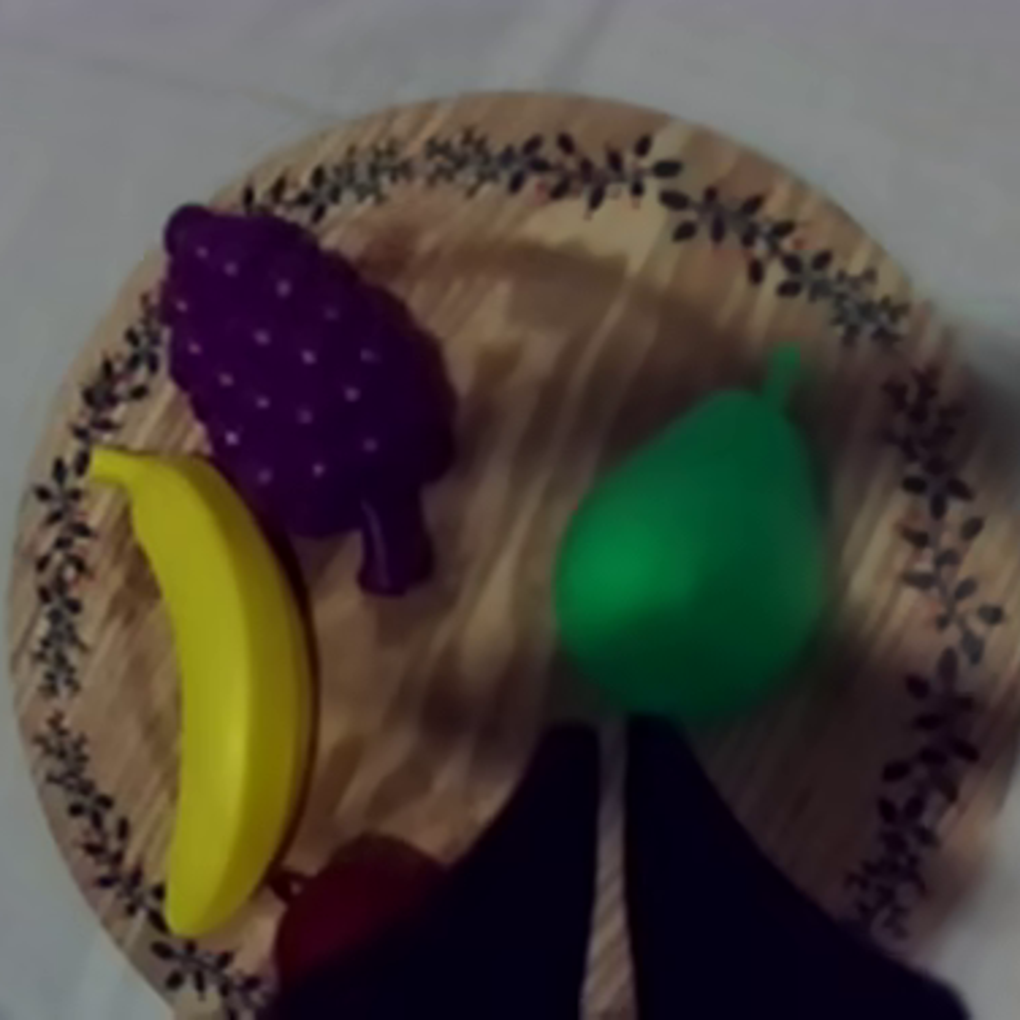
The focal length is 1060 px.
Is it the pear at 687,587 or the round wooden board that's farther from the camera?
The round wooden board.
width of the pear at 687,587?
The pear at 687,587: about 6.0cm.
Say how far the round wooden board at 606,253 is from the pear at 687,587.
About 11.0cm apart.
